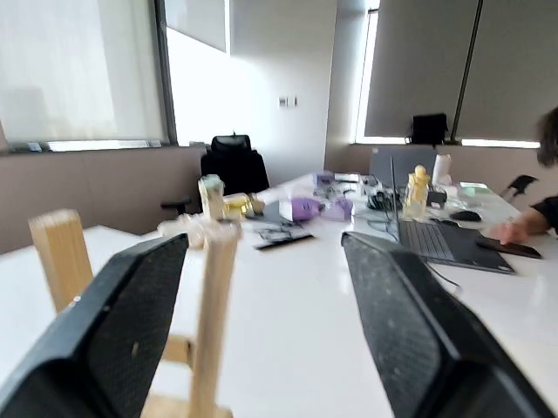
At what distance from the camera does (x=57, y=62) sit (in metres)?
1.154

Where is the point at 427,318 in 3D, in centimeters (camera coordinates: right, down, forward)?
(3.3, 2.0, 5.7)

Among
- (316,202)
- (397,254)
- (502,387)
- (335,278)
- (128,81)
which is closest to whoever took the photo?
(502,387)

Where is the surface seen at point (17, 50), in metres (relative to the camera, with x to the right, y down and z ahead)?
(-1.029, -0.700, 1.023)

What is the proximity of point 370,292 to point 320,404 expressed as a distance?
0.269m

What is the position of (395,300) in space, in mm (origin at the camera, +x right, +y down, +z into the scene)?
(30, 19, 66)

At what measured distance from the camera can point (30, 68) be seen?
1074 mm

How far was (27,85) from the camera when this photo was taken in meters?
1.079

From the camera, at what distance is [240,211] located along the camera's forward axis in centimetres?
88.8

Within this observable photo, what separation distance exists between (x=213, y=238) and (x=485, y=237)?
0.801m

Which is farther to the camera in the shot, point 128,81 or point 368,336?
point 128,81

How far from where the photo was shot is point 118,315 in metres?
0.060

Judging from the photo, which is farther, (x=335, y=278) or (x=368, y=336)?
(x=335, y=278)

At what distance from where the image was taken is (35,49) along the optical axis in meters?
1.073

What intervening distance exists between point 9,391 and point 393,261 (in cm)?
8.2

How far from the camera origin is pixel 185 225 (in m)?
0.734

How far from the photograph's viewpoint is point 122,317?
62 mm

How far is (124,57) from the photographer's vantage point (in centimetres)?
139.9

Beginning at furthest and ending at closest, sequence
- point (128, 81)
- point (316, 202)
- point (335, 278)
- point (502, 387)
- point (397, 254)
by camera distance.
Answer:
point (128, 81) → point (316, 202) → point (335, 278) → point (397, 254) → point (502, 387)

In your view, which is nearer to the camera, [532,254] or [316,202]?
[532,254]

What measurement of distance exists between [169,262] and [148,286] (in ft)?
0.048

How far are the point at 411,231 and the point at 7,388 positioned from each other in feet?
2.667

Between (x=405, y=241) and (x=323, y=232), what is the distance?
21.5 cm
